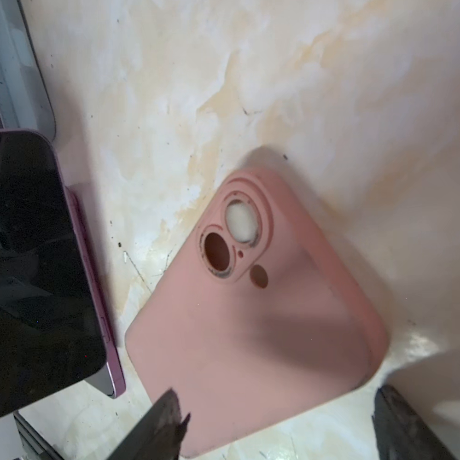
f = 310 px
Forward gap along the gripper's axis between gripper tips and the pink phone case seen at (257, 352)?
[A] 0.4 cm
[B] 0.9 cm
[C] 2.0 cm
[C] 2.0 cm
